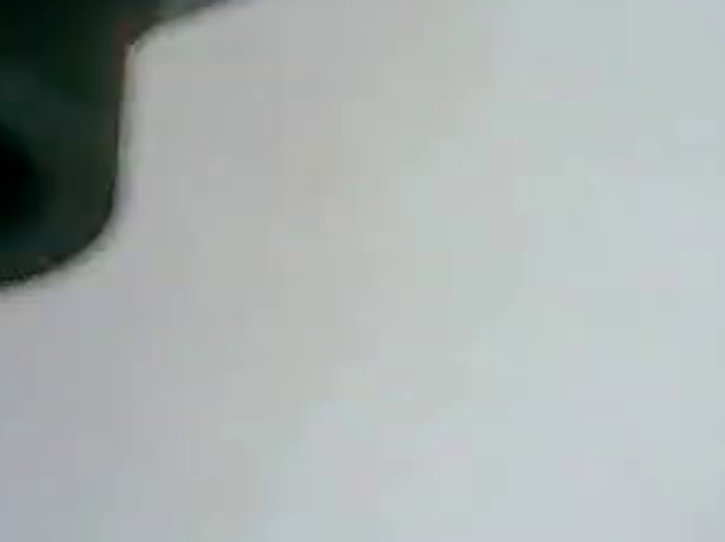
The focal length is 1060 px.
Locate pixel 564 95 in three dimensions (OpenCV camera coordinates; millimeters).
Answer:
(49, -43, 263)

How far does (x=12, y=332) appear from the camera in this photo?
26.8 cm

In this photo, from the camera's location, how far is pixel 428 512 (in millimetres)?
237

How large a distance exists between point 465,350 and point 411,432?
0.023 m

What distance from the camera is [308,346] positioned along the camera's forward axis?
255mm

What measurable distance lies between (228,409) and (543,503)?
3.00 inches

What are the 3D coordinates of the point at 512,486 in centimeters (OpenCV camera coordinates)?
(3.3, 4.8, 23.6)

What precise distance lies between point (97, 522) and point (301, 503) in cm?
5.0

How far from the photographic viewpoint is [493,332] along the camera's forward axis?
9.78 inches

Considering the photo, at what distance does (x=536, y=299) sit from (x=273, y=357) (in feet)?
0.209

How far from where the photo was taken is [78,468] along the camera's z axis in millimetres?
254

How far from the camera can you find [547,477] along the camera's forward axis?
0.236m

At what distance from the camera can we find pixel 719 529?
0.744 ft

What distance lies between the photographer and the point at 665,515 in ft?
0.752

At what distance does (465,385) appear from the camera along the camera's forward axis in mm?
245

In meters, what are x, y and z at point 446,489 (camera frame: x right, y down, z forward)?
(0.019, 0.049, 0.238)

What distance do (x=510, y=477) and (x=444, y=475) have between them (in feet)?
0.048
